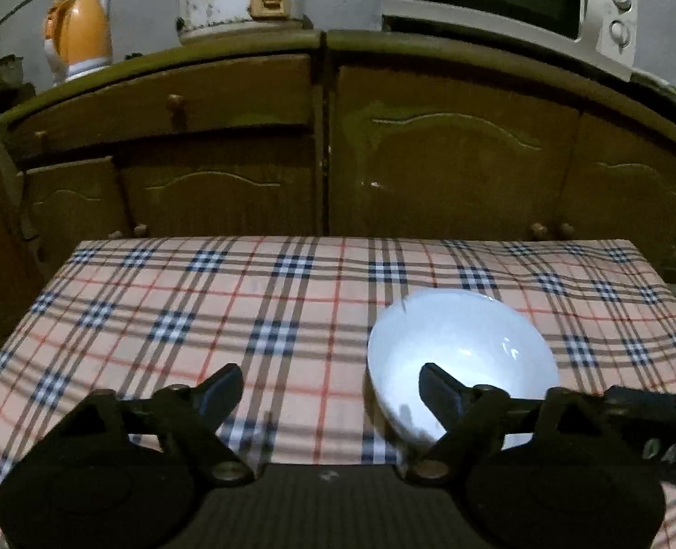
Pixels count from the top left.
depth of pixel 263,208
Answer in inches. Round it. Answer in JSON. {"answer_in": 20}
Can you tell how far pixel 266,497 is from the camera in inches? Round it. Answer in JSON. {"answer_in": 2}
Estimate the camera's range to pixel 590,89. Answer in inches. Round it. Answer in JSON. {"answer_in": 13}
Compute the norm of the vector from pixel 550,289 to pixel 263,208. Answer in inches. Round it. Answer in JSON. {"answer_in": 16}
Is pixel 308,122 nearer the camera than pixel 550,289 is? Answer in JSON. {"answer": false}
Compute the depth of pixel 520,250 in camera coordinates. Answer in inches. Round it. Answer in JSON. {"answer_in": 17}
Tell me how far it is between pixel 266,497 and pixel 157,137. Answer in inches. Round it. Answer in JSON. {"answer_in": 22}
